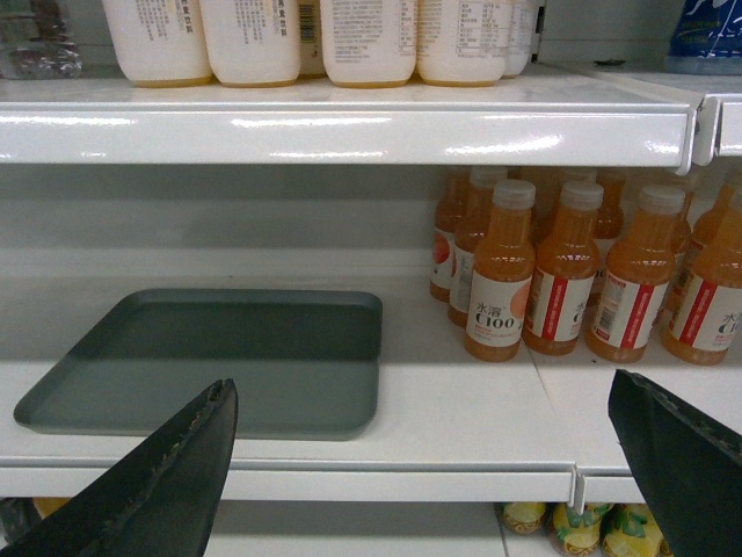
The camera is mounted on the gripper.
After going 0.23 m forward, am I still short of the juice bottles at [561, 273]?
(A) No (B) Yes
B
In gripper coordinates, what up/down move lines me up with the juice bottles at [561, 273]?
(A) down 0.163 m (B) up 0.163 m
A
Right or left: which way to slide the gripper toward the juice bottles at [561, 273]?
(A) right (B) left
A
